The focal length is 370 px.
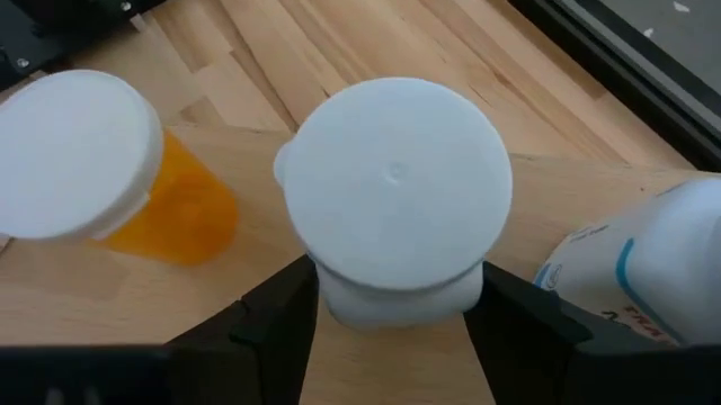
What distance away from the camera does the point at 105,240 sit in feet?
0.301

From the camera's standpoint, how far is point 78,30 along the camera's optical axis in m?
0.347

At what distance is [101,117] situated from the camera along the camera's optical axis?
0.291 ft

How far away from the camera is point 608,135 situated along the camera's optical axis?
0.309 metres

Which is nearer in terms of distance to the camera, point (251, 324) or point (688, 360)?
point (688, 360)

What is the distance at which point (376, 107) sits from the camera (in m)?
0.066

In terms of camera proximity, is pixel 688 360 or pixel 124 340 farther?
pixel 124 340

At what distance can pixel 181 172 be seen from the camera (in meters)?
0.108

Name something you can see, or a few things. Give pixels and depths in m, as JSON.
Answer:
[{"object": "cap", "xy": [394, 186], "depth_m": 0.062}, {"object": "orange bottle", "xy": [169, 214], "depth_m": 0.106}, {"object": "labelled white bottle", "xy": [642, 270], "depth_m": 0.081}]

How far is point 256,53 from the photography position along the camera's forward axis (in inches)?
13.97

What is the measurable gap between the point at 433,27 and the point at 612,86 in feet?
0.554

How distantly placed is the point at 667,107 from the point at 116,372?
39.6cm

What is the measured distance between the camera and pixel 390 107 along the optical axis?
0.217ft

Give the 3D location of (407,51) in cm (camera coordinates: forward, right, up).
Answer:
(34.6, 4.7, 14.6)

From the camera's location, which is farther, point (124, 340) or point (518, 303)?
point (124, 340)

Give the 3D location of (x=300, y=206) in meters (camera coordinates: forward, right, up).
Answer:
(0.062, -0.010, 0.000)

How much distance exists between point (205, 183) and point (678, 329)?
0.442 ft

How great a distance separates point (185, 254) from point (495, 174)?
0.364ft
